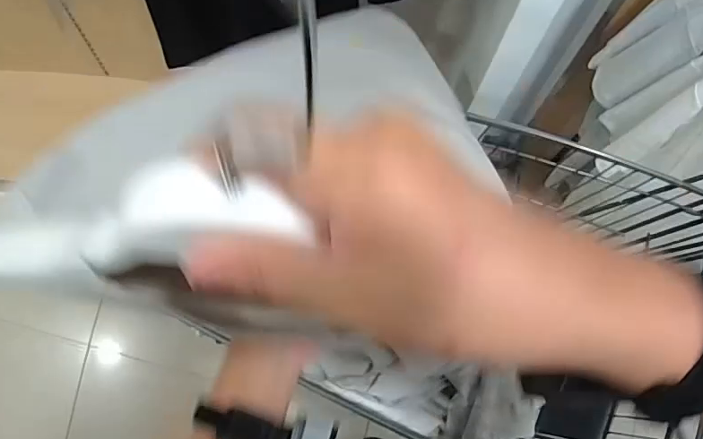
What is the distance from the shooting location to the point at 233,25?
953mm

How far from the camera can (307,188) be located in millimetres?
155

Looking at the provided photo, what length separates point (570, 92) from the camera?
4.048 feet

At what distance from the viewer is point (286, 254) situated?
0.528ft

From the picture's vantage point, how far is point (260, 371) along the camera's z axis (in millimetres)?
397

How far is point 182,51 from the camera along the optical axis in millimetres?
1063
